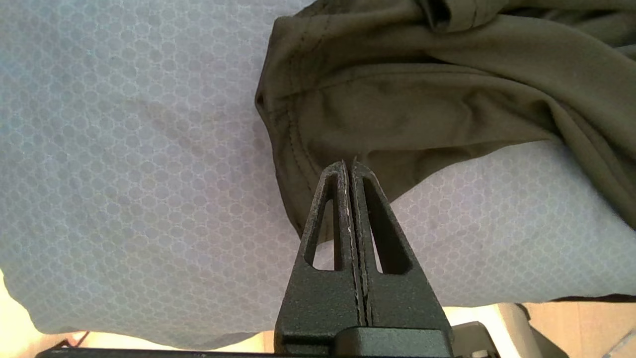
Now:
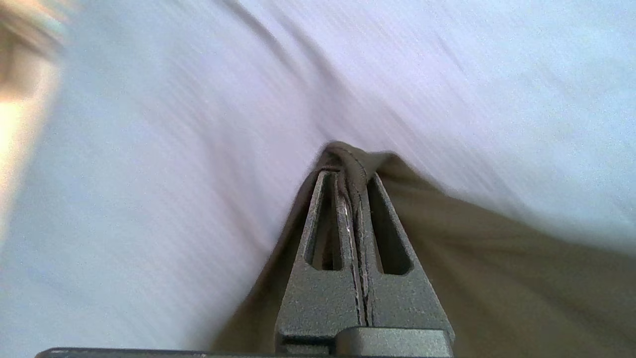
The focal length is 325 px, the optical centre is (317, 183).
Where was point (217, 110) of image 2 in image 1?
out of view
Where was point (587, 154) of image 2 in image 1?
out of view
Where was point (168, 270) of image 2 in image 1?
out of view
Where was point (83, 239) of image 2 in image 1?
out of view
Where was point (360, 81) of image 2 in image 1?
out of view
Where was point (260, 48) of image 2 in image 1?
out of view
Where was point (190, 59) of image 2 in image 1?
out of view
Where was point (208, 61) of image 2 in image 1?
out of view
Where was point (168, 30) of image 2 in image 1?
out of view
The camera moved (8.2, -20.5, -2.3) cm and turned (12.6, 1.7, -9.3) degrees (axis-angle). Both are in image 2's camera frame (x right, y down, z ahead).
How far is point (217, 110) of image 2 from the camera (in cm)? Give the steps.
Match in image 1: out of view, so can't triangulate
Estimated depth ≈ 24.5 cm
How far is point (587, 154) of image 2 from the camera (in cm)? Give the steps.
Match in image 1: out of view, so can't triangulate
Estimated depth ≈ 31.1 cm
